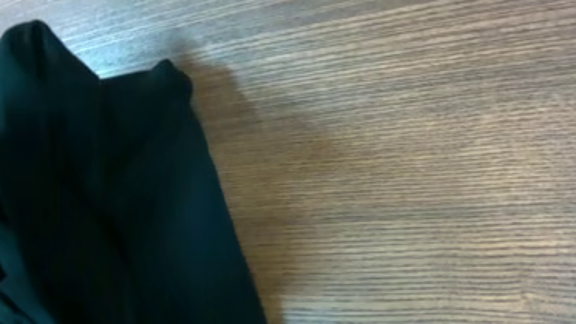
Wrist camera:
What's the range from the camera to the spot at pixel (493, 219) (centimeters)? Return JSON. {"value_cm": 22.8}
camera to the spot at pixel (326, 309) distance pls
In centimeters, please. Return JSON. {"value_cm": 25.6}
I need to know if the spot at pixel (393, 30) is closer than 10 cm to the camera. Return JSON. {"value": false}
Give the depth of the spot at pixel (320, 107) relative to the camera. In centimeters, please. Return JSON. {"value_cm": 25.6}
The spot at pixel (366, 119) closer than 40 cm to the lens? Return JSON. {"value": true}
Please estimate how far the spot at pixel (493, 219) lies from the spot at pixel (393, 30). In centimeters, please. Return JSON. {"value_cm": 10.0}
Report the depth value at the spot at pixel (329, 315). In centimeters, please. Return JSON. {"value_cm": 25.6}
